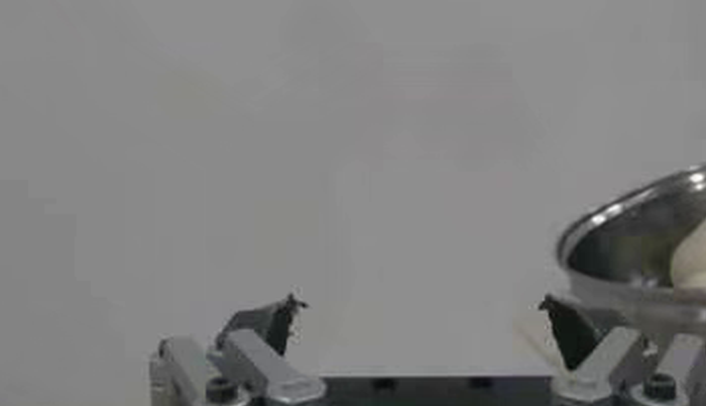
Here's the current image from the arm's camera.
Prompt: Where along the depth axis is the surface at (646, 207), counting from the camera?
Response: Approximately 49.3 cm

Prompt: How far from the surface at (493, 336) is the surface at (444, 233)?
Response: Approximately 12.6 cm

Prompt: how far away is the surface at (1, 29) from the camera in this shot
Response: Approximately 63.2 cm

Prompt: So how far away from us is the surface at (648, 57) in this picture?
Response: Approximately 66.5 cm

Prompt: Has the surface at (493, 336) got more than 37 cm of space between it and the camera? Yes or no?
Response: Yes

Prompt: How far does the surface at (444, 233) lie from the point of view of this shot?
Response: Approximately 68.8 cm

